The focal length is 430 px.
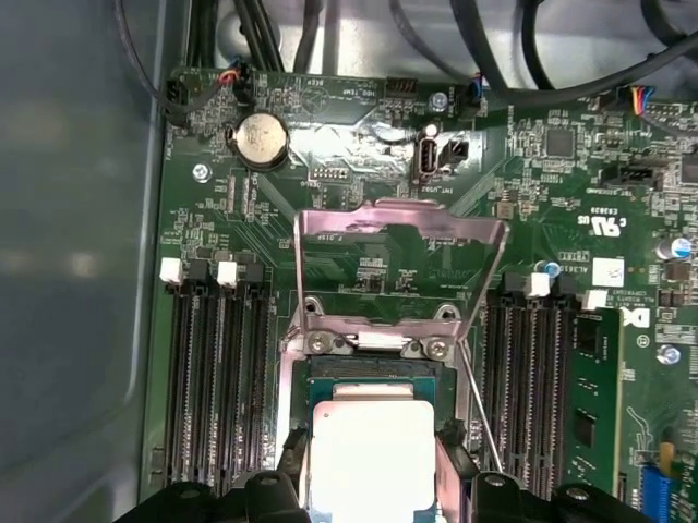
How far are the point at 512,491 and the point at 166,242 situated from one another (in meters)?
0.148

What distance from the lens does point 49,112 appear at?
0.361 ft

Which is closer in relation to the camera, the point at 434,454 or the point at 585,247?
the point at 434,454

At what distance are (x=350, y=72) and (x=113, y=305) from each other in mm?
137

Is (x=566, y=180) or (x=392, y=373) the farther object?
(x=566, y=180)

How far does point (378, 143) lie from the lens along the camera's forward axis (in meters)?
0.178

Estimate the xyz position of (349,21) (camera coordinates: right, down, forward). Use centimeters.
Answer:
(0.1, -11.1, 19.4)

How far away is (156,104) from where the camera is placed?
0.556 ft

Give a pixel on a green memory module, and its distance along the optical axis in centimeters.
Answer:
[594, 393], 15.4 centimeters

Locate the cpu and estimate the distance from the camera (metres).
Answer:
(370, 451), 0.149 metres

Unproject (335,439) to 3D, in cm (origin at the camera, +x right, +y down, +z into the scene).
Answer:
(-0.4, 6.0, 14.9)

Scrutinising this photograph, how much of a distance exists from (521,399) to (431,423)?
46 millimetres

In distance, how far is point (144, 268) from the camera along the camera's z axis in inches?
6.61

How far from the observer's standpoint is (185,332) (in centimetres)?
16.9

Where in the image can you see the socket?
(371, 368)

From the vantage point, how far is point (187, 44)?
19.1 centimetres

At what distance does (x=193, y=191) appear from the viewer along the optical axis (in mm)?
175

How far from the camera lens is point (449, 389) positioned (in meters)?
0.173

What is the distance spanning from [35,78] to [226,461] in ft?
0.467

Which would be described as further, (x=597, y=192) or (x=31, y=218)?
(x=597, y=192)
